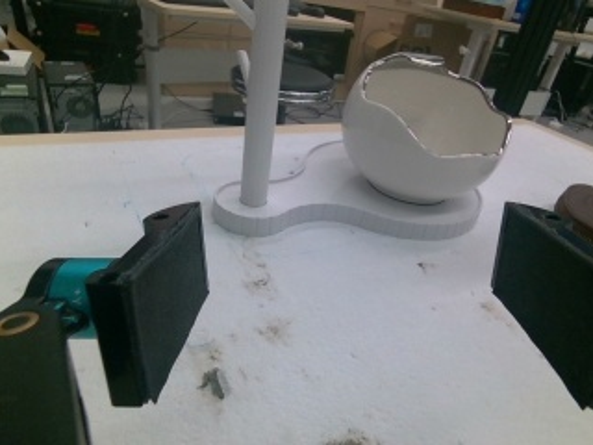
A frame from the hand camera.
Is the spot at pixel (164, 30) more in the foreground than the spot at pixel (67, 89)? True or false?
False.
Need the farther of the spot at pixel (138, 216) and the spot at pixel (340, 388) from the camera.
The spot at pixel (138, 216).
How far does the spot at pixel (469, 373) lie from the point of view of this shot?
Approximately 0.209 m.
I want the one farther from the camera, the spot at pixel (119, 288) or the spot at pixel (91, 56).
The spot at pixel (91, 56).
